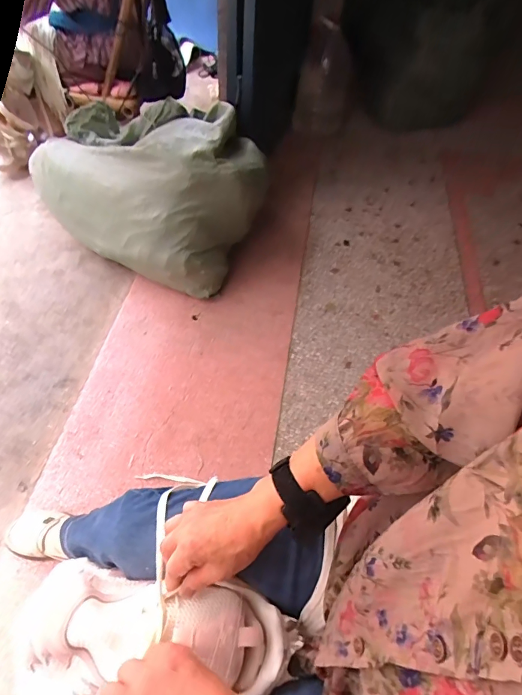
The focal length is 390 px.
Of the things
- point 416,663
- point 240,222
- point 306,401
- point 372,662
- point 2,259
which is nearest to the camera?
point 416,663

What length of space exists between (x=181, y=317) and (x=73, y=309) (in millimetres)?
337

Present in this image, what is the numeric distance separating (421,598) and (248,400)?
76.0cm

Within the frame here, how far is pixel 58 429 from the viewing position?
953 millimetres

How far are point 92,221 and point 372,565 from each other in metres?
1.117

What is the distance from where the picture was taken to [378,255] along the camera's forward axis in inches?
55.36

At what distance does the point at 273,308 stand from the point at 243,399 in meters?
0.331

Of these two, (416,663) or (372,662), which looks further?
(372,662)

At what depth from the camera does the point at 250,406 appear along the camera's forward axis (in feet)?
3.294

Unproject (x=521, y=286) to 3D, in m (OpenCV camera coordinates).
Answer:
(0.929, -0.218, 1.402)

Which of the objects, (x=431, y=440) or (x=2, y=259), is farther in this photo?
(x=2, y=259)

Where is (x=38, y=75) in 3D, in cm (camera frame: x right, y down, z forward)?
(-76.3, -93.6, 134.7)

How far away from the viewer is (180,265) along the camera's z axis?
3.495 feet

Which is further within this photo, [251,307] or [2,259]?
[2,259]

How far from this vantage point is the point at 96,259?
4.255ft

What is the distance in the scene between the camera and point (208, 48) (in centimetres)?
217.5

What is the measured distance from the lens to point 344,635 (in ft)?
1.046

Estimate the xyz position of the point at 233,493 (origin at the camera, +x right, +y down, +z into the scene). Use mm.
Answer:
(-33, 175, 468)

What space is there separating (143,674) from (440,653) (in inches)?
8.88

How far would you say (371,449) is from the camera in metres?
0.324

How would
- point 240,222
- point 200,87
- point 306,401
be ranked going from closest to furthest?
point 306,401 → point 240,222 → point 200,87

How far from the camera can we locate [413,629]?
264 millimetres

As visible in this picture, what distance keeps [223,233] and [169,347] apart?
1.183 ft
